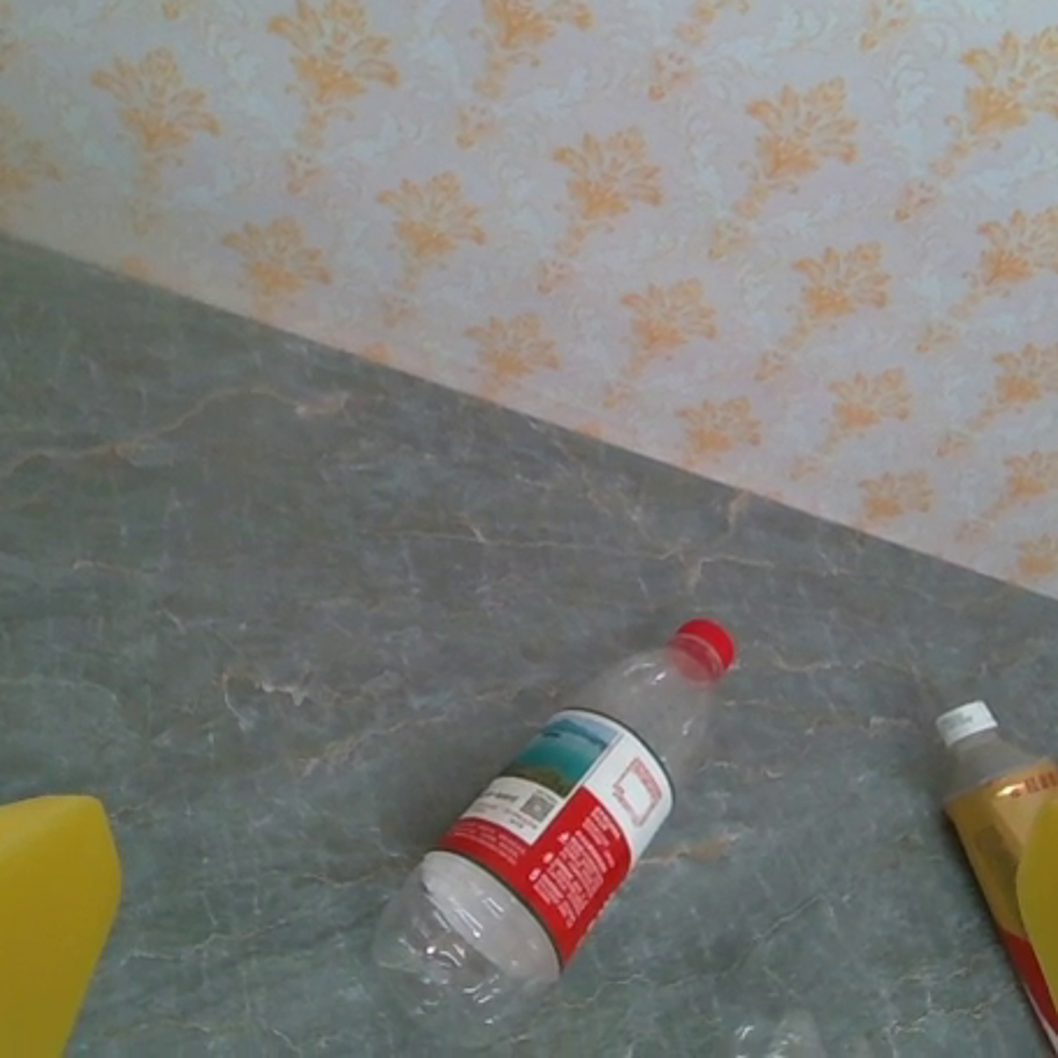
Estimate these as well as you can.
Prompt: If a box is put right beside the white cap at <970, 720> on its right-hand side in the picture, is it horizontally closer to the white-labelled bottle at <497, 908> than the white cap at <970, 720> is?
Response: No

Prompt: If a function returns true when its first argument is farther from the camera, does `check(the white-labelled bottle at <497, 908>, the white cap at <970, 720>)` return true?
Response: No

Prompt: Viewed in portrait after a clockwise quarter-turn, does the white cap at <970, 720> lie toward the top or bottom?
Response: Bottom

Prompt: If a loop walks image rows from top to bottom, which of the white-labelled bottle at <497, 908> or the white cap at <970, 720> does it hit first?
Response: The white cap

